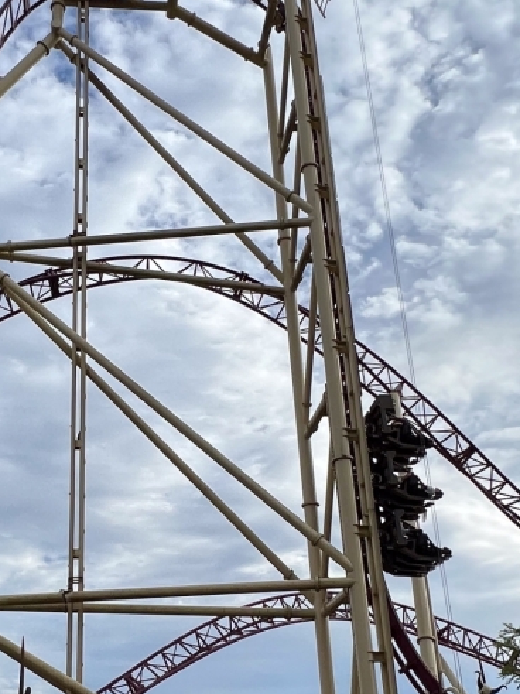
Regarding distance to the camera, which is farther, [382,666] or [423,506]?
[423,506]

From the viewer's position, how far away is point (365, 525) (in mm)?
12647

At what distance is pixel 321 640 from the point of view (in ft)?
40.0

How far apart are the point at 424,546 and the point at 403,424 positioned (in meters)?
1.74

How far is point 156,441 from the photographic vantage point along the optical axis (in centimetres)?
1169

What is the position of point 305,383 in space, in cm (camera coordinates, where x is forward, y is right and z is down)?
(1310, 56, 47)

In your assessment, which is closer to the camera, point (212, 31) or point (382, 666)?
point (382, 666)

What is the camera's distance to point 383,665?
1163cm

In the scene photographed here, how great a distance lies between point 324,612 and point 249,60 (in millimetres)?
8220

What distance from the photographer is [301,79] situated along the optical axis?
13763 millimetres

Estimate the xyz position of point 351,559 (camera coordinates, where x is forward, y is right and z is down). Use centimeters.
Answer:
(1141, 99, 232)

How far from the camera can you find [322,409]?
1320 centimetres

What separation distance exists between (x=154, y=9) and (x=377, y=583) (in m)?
8.58

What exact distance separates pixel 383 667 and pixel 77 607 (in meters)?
3.52

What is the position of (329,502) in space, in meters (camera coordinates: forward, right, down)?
(12.28, 0.81, 1.83)

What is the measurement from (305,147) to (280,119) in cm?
191

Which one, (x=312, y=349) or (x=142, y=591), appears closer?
(x=142, y=591)

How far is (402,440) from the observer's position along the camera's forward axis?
47.8 ft

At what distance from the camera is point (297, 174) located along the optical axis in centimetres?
1423

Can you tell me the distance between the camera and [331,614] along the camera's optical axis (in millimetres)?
11833

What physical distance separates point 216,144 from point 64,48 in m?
3.06
